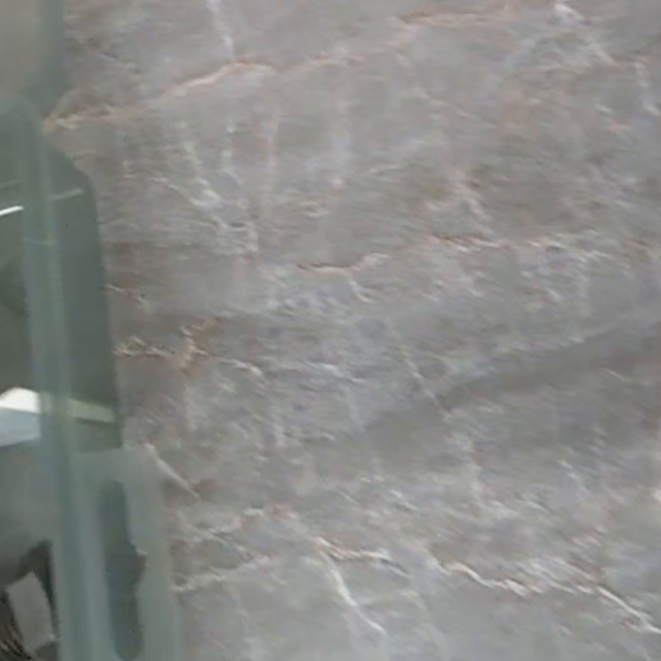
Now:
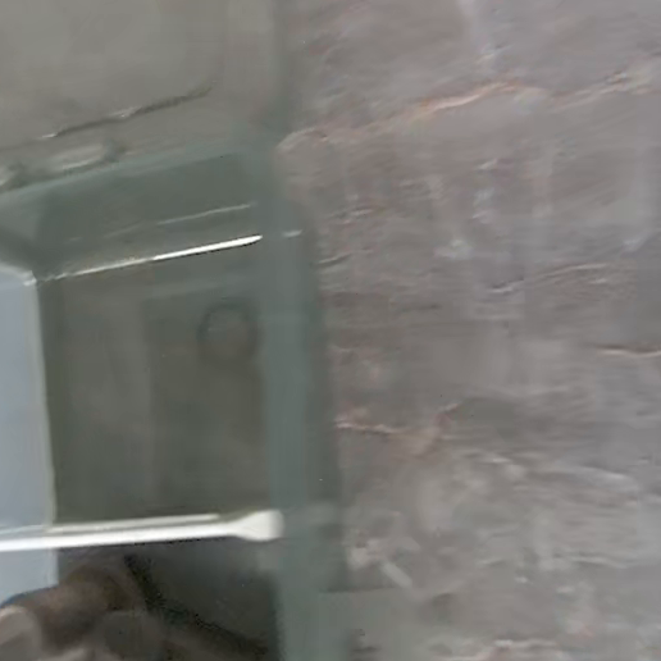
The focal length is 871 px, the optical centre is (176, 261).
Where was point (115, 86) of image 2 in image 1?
out of view
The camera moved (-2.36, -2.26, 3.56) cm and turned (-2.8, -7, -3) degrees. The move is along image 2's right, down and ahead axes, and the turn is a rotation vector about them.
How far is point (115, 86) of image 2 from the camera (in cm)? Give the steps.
In image 1: out of view, so can't triangulate
Estimated depth ≈ 22.9 cm
